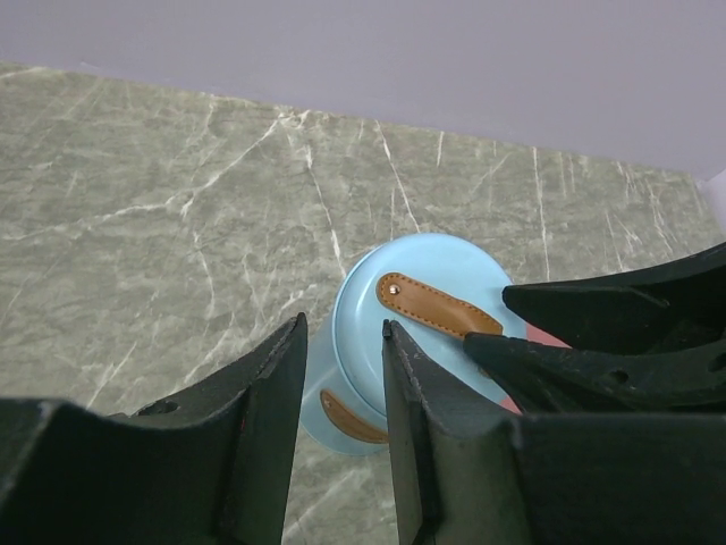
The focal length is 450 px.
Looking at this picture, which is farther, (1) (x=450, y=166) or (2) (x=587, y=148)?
(2) (x=587, y=148)

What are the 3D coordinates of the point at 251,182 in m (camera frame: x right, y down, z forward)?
(-0.110, -0.093, 0.445)

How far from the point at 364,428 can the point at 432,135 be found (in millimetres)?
414

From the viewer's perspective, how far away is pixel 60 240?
0.359 m

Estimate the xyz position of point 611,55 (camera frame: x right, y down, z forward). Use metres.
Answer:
(0.292, -0.257, 0.513)

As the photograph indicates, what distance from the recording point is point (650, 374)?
137 mm

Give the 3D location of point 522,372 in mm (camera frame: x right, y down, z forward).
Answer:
(68, 41, 186)

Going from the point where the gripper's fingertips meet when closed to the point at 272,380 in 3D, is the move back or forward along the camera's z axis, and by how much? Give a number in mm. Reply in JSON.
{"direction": "back", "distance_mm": 52}

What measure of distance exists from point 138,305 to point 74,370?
0.211 feet

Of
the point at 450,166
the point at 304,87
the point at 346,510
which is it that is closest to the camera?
the point at 346,510

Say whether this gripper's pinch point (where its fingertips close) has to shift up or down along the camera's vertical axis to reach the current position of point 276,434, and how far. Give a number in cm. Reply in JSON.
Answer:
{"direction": "down", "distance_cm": 1.9}

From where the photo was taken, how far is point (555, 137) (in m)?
0.628

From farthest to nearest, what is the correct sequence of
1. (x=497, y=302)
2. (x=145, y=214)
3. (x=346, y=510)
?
1. (x=145, y=214)
2. (x=346, y=510)
3. (x=497, y=302)

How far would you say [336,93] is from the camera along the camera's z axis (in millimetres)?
513

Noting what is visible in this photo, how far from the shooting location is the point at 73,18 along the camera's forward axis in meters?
0.406

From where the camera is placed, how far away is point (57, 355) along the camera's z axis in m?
0.319

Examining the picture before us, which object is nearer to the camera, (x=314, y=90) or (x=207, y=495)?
(x=207, y=495)

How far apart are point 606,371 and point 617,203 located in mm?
573

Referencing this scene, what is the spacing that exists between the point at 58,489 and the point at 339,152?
0.493 metres

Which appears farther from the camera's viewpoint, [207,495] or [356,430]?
[356,430]

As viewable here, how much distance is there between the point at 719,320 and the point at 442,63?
16.66 inches

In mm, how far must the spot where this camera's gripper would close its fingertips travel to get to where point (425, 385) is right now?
63

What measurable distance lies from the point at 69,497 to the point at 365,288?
0.643 feet

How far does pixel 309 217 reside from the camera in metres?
0.447

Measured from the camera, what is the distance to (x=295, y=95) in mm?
507

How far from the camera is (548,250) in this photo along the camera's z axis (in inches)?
21.21

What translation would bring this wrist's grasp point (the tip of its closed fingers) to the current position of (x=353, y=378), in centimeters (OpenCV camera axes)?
(0.2, 3.5, 7.7)
